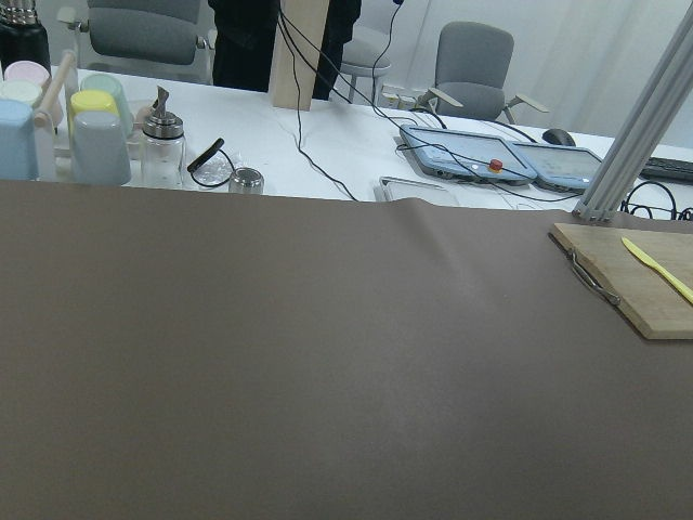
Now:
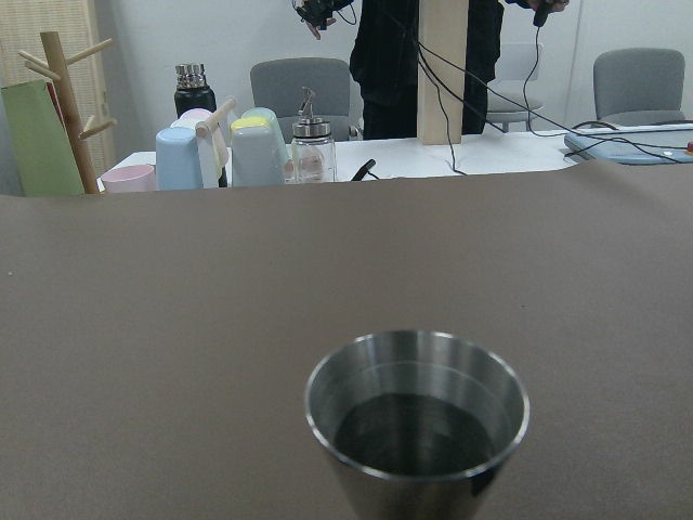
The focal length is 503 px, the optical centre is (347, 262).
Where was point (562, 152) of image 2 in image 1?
[396, 141]
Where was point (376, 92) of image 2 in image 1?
[231, 28]
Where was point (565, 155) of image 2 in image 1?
[397, 146]
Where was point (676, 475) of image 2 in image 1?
out of view
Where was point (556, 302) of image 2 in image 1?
[353, 370]
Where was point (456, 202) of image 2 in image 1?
[293, 236]
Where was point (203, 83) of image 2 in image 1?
[33, 20]
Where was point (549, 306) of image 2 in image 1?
[348, 373]
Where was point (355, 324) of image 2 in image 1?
[197, 391]
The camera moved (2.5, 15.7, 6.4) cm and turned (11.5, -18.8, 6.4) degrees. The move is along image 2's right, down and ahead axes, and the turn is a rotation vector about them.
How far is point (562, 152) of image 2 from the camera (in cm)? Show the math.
Same point in image 1: (396, 141)
Lens distortion: small
Without the rotation = (396, 141) rotated by (-11.5, 18.8, -6.4) degrees = (561, 224)
Parallax in y = 224 - 152 = 72 px
Pixels from centre = 224 - 262 = -38 px
Depth = (focal length × move down - pixels from centre × move ahead) / parallax = (503 × 15.7 - (-38) × 6.4) / 72 = (7897.1 - (-243.2)) / 72 = 8140.3 / 72 = 113.1 cm
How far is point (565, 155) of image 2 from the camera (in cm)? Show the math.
Same point in image 1: (397, 146)
Lens distortion: small
Without the rotation = (397, 146) rotated by (-11.5, 18.8, -6.4) degrees = (563, 229)
Parallax in y = 229 - 155 = 74 px
Pixels from centre = 229 - 262 = -33 px
Depth = (focal length × move down - pixels from centre × move ahead) / parallax = (503 × 15.7 - (-33) × 6.4) / 74 = (7897.1 - (-211.2)) / 74 = 8108.3 / 74 = 109.6 cm
